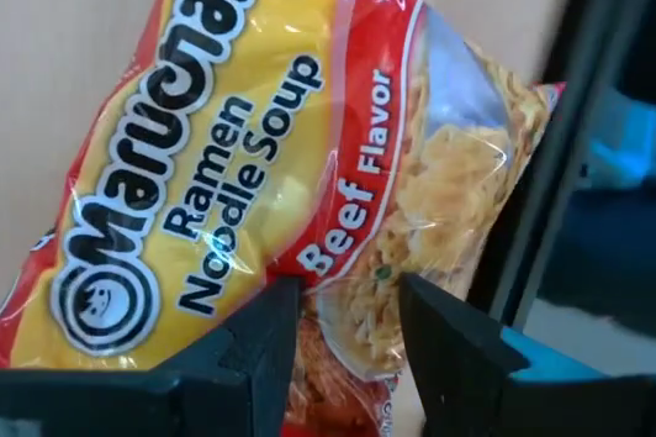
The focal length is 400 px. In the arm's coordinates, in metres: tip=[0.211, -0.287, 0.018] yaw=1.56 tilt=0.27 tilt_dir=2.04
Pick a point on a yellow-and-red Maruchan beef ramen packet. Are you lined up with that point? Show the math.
Yellow-and-red Maruchan beef ramen packet: pixel (269, 178)
Spot straight below the gripper: (346, 288)
Offset right in the picture ≈ -0.021 m
Offset up in the picture ≈ 0.032 m
Picture right, in the arm's axes = (cos(yaw), sin(yaw)) = (cos(1.56), sin(1.56)) = (0.011, 1.000)
Picture up, in the arm's axes = (-sin(yaw), cos(yaw)) = (-1.000, 0.011)
Move = offset right · picture right + offset up · picture up = -0.021 · (0.011, 1.000) + 0.032 · (-1.000, 0.011) = (-0.032, -0.021) m
Target = tip + move = (0.211, -0.287) + (-0.032, -0.021) = (0.179, -0.308) m
Distance to move = √((-0.032)² + (-0.021)²) = 0.038 m
Lined up (within 0.02 m)? 0.038 ≥ 0.02, so no
